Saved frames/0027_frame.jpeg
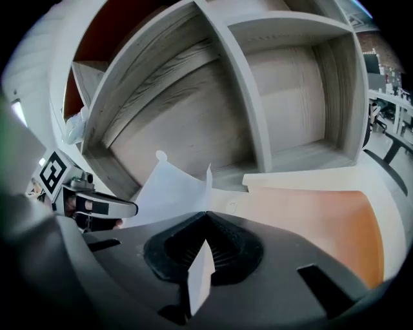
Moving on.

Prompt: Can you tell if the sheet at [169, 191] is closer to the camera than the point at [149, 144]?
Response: yes

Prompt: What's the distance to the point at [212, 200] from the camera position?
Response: Its depth is about 21.6 centimetres.

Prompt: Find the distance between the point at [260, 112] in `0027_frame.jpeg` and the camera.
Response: It's roughly 9.8 centimetres from the lens.

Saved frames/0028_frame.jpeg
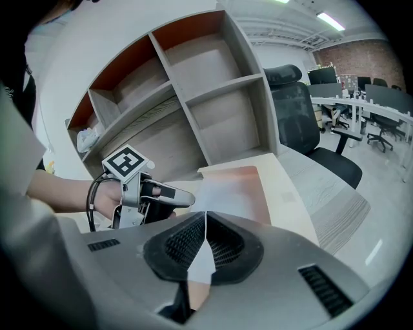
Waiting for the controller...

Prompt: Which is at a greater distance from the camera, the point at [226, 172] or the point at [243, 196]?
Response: I think the point at [226, 172].

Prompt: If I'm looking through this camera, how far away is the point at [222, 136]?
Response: Close to 41.5 centimetres.

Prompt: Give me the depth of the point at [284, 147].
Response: That's 32.6 centimetres.

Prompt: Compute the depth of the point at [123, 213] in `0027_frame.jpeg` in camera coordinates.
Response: It's 12.0 centimetres away.

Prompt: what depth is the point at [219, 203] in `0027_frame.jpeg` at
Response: I'd estimate 20.3 centimetres.

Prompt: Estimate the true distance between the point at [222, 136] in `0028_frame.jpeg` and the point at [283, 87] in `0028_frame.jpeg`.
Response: 64.7 centimetres or so.

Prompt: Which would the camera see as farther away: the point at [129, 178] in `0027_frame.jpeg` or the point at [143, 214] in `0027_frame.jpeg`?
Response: The point at [129, 178] in `0027_frame.jpeg`.

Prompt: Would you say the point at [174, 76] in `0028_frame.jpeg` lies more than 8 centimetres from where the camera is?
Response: yes

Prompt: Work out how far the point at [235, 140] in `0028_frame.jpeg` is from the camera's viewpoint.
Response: Depth: 42.4 centimetres.

